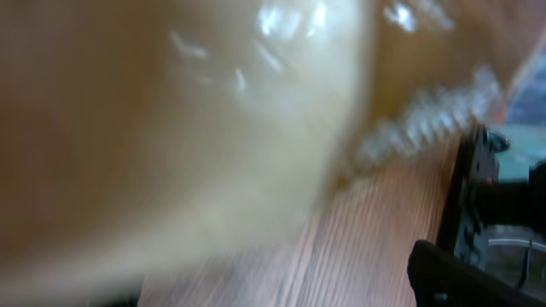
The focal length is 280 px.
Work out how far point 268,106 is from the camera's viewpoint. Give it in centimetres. 29.6 cm
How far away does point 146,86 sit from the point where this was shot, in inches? 9.4 in
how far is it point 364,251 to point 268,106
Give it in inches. 8.0 in
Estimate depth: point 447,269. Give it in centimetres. 7.5 cm
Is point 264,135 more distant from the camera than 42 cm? nope
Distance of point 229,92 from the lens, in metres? 0.275 m
